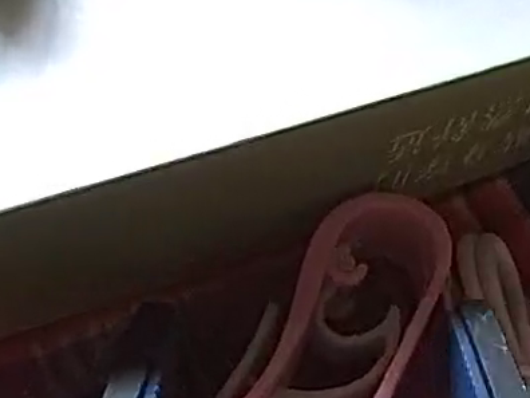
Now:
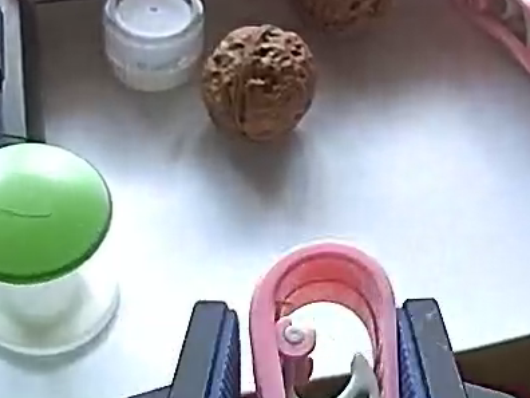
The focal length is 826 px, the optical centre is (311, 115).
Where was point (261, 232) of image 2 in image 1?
[3, 72]
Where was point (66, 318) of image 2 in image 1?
out of view
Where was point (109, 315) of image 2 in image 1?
out of view
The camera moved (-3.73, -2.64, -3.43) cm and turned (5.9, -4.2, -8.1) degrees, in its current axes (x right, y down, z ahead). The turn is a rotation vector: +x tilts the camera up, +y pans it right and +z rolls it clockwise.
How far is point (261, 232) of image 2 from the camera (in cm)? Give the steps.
Match in image 1: (3, 72)
Lens distortion: too large to triangulate
Depth ≈ 19.2 cm
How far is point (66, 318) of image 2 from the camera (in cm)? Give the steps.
Match in image 1: out of view, so can't triangulate
Depth ≈ 16.5 cm
